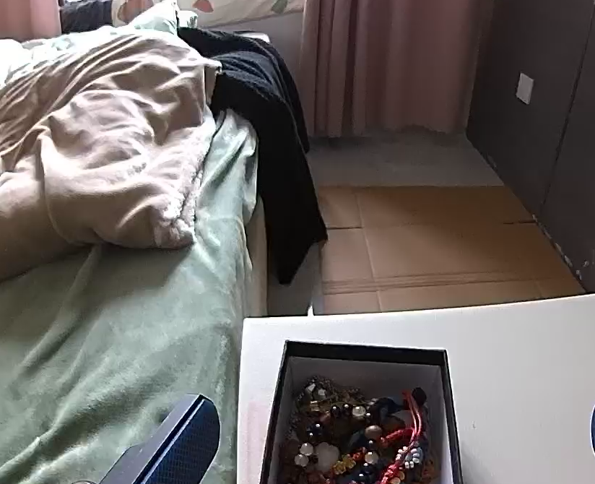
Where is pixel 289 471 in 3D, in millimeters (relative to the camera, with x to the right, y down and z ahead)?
(-10, 134, 239)

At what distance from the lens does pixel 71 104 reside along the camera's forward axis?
24.03 inches

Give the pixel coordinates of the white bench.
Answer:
(544, 380)

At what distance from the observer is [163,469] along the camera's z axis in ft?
0.270

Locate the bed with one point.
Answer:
(39, 344)

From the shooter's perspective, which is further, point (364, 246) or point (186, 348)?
point (364, 246)

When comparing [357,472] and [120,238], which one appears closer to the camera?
[357,472]

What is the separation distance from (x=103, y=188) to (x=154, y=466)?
16.32 inches

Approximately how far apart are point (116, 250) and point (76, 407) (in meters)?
0.193

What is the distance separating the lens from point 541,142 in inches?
45.90

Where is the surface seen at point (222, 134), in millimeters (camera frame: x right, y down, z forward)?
(-128, -174, 709)

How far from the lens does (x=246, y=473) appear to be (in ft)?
0.858

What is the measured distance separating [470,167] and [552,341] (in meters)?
1.345

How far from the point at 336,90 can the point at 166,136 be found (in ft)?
3.406

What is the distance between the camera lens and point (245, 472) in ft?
0.858

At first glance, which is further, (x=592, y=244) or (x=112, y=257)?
(x=592, y=244)

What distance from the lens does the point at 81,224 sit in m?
0.422

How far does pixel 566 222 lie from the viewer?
106.4cm

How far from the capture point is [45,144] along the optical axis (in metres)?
0.536
